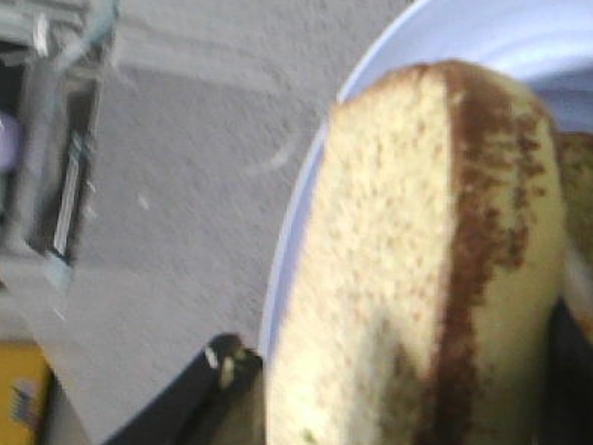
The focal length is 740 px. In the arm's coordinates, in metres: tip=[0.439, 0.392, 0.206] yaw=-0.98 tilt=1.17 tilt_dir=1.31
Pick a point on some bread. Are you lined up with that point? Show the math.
Bread: at (406, 368)
Going straight down, the gripper lands at: (396, 385)
Offset right in the image ≈ 0.010 m
Offset up in the image ≈ 0.001 m
Image right, in the arm's axes = (cos(yaw), sin(yaw)) = (cos(-0.98), sin(-0.98)) = (0.557, -0.830)
Image up, in the arm's axes = (-sin(yaw), cos(yaw)) = (0.830, 0.557)
Move = offset right * image right + offset up * image up = 0.010 * (0.557, -0.830) + 0.001 * (0.830, 0.557) = (0.006, -0.008) m
New position = tip + move = (0.439, 0.392) + (0.006, -0.008) = (0.445, 0.384) m
Length of the move = sqrt(0.006^2 + (-0.008)^2) = 0.010 m
Lined up (within 0.02 m)? 0.010 < 0.02, so yes
